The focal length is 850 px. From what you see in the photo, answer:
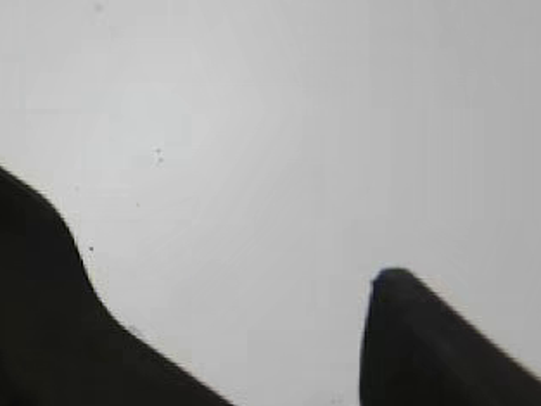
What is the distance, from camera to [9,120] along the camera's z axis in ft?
1.110

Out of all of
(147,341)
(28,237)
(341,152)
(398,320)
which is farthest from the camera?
(28,237)

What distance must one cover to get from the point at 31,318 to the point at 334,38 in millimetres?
807

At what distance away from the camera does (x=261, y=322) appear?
324 millimetres

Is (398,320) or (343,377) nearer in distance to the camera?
(398,320)

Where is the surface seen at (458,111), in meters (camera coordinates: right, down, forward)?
(0.077, -0.038, 0.356)

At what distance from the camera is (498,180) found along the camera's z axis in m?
0.348

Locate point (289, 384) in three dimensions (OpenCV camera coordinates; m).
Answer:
(0.007, 0.067, 0.318)

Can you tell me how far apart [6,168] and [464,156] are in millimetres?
184

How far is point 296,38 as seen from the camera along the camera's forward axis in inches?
14.16

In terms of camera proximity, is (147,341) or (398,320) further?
(147,341)

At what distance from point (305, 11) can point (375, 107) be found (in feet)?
0.173

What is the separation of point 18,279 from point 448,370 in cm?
104.4

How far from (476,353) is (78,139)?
0.264 m

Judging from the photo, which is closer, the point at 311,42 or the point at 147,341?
the point at 147,341

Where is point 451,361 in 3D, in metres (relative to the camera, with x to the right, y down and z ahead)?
(0.019, 0.017, 0.095)

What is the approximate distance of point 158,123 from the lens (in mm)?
343

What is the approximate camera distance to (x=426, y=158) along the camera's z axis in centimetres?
34.8

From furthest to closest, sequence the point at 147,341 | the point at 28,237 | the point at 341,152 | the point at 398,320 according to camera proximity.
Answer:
the point at 28,237, the point at 341,152, the point at 147,341, the point at 398,320

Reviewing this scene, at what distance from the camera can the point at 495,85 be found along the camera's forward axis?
361 millimetres

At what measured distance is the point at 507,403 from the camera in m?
0.088

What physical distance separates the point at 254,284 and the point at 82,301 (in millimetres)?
789

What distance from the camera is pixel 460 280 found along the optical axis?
33.5cm
